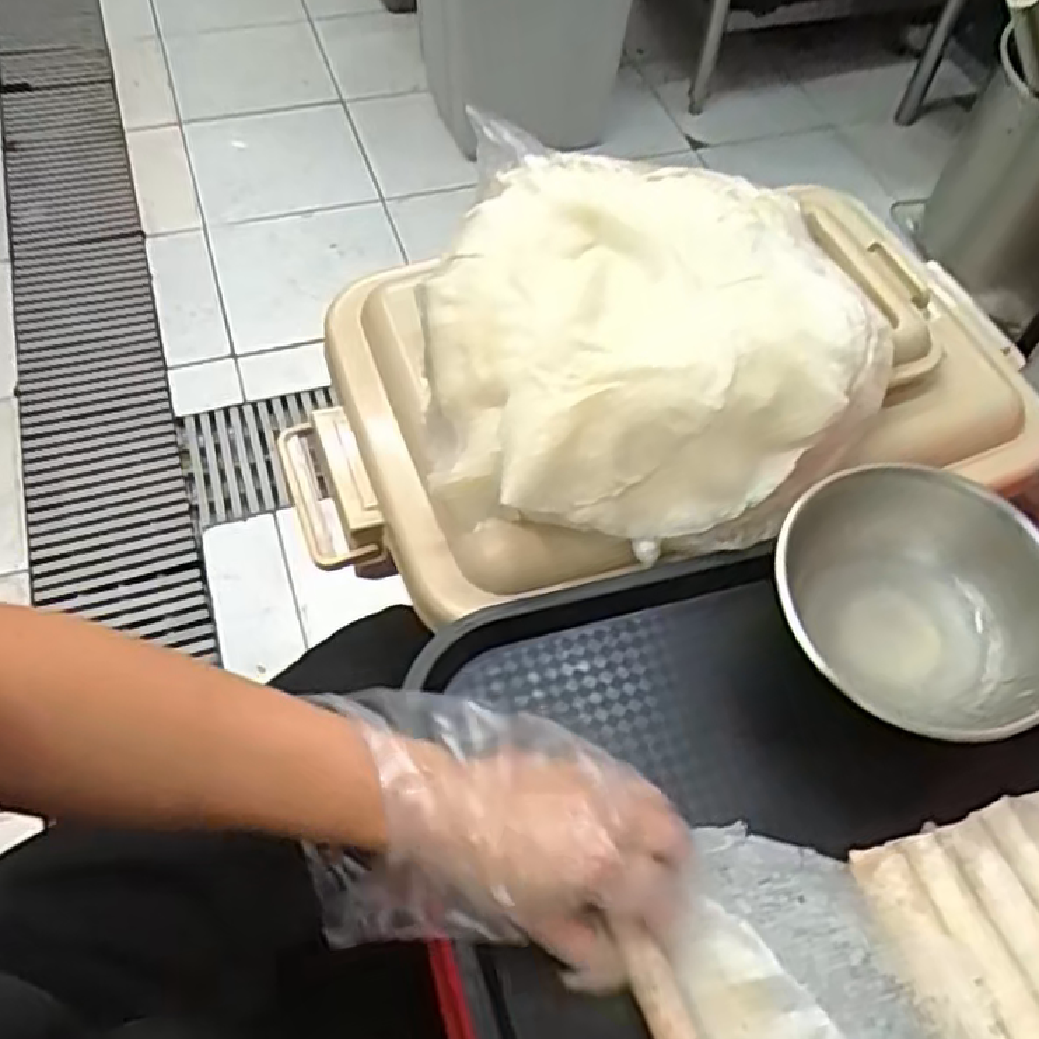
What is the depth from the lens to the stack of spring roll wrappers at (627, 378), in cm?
55.7
